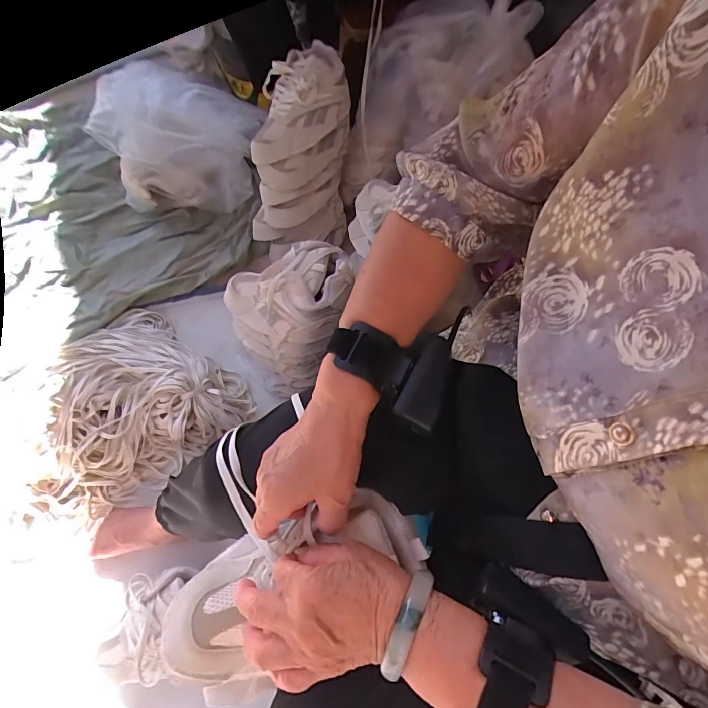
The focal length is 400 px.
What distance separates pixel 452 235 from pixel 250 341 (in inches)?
17.41

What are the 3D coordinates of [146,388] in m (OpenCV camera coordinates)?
(-0.382, 0.064, 0.739)

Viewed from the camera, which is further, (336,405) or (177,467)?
(177,467)

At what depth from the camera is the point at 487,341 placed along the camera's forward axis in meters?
0.329

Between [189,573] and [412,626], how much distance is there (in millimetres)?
510

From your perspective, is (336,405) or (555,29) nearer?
(336,405)

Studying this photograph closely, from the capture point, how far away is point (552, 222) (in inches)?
8.63

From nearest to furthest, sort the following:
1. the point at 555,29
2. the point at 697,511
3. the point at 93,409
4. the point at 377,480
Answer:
the point at 697,511, the point at 377,480, the point at 93,409, the point at 555,29

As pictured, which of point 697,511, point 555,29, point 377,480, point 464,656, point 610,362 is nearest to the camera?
point 697,511

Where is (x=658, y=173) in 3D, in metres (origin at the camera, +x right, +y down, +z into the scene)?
(0.130, -0.077, 0.171)

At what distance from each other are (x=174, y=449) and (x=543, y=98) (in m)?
0.763

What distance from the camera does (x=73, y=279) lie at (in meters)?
0.900

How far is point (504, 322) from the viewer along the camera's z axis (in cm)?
32.6

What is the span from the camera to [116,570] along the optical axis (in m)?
0.687

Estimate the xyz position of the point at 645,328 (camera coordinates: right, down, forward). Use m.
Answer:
(0.133, -0.012, 0.183)

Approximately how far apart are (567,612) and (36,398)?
89.9cm

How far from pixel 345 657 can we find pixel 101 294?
0.902 metres

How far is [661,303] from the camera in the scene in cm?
17.7

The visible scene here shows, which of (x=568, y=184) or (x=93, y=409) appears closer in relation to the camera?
(x=568, y=184)

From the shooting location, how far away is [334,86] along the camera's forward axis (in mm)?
756

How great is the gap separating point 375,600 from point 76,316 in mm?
899

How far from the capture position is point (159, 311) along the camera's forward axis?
892mm

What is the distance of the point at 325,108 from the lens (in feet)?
2.438
